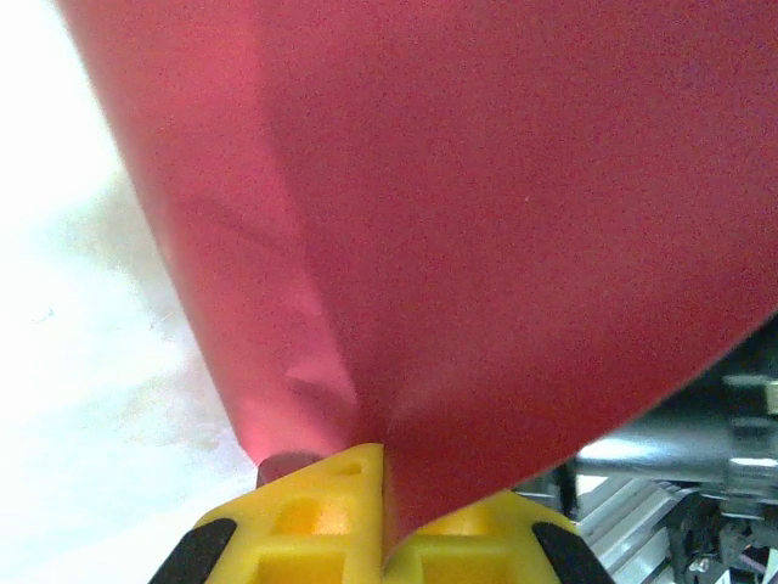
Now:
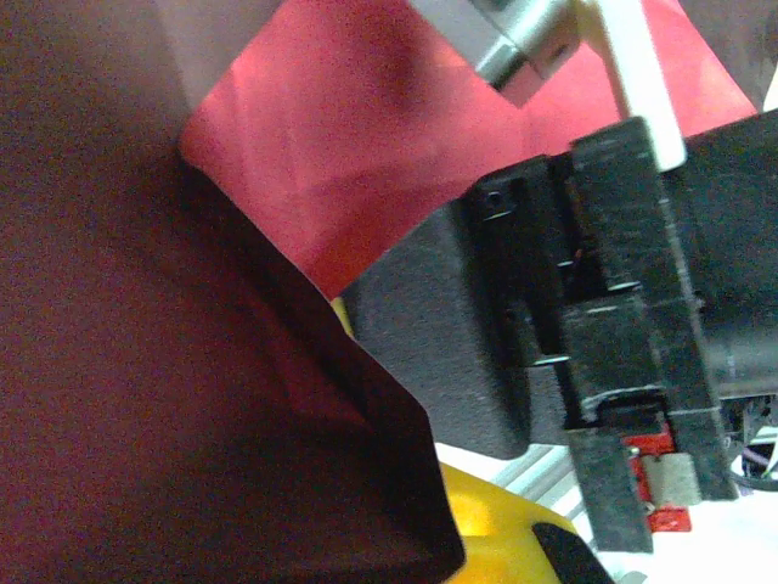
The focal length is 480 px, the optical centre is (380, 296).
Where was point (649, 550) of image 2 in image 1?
moved
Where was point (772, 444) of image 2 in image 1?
[767, 562]
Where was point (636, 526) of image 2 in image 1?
moved
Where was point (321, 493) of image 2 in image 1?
on the gripper
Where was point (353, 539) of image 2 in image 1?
on the gripper
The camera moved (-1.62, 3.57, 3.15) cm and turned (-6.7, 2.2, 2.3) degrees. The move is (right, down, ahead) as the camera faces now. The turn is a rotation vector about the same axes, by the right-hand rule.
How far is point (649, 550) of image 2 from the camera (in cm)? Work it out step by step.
In image 1: it moved, so can't triangulate
Estimated depth ≈ 7.8 cm
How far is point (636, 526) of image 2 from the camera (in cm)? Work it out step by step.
In image 1: it moved, so can't triangulate
Estimated depth ≈ 7.8 cm
